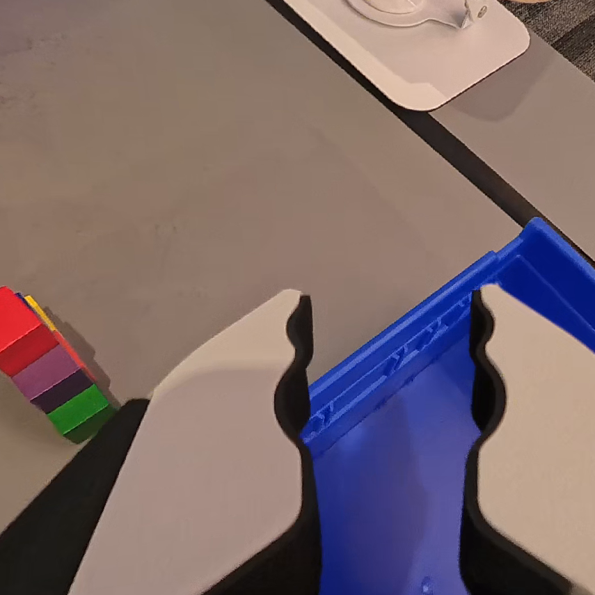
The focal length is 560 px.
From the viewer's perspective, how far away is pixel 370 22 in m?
0.472

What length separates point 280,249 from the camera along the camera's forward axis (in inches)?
14.80

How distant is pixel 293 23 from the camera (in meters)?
0.472

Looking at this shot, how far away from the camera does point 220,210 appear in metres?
0.387

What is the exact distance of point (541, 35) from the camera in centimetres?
158.6
